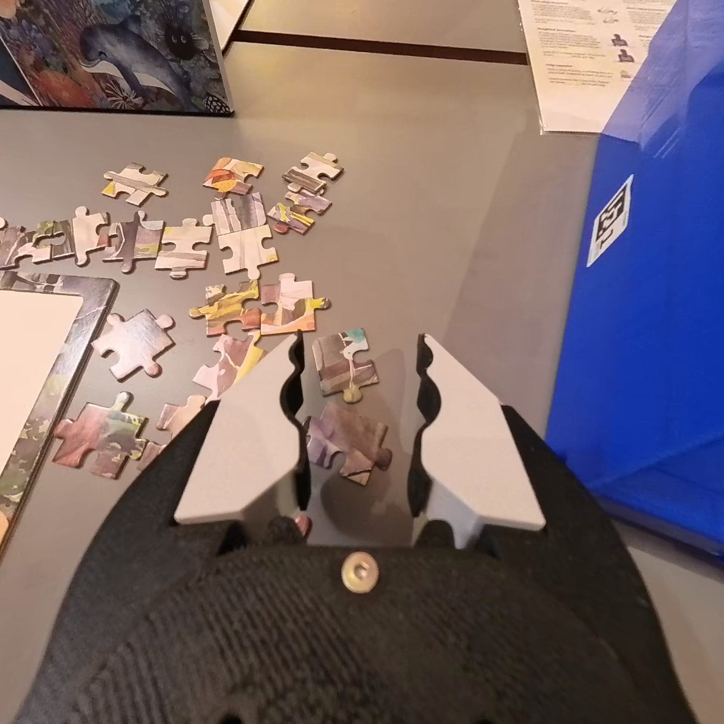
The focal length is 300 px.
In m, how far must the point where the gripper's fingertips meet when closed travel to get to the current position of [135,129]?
0.259

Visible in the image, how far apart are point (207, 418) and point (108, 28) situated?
30.4 centimetres

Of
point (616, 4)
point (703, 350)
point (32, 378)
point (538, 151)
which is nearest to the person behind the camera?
point (703, 350)

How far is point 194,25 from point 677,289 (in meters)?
0.315

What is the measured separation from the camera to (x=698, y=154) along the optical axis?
0.107 m

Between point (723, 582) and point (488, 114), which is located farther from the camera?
point (488, 114)

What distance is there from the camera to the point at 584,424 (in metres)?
0.121

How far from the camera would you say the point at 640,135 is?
16.4 centimetres

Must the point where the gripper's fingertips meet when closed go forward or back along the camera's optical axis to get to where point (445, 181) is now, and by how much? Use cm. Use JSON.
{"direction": "forward", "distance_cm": 6.9}

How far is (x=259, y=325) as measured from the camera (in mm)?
177

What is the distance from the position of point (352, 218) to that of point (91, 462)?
0.669ft

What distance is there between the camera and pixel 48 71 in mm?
227

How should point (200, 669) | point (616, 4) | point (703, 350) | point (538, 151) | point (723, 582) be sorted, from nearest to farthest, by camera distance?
point (200, 669), point (703, 350), point (723, 582), point (538, 151), point (616, 4)

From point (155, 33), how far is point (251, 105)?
67 mm

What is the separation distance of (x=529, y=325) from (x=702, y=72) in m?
0.117

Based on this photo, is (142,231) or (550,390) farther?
(142,231)

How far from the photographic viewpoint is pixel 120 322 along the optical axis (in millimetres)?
176

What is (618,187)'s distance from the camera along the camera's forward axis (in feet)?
0.562

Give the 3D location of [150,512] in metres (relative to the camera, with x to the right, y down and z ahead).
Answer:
(-0.043, 0.031, 0.062)

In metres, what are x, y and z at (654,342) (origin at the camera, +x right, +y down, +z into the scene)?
(0.093, -0.006, 0.096)

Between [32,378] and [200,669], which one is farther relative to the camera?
[32,378]

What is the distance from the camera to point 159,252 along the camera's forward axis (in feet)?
0.641

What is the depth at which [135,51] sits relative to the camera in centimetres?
21.7

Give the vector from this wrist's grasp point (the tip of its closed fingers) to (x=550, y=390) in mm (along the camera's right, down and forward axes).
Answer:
(103, 30, 13)

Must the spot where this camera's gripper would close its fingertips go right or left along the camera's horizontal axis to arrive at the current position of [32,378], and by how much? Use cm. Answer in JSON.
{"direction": "left", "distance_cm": 17.8}

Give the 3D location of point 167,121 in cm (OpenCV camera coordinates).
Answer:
(-15.5, -19.2, 24.2)

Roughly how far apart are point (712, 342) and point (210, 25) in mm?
324
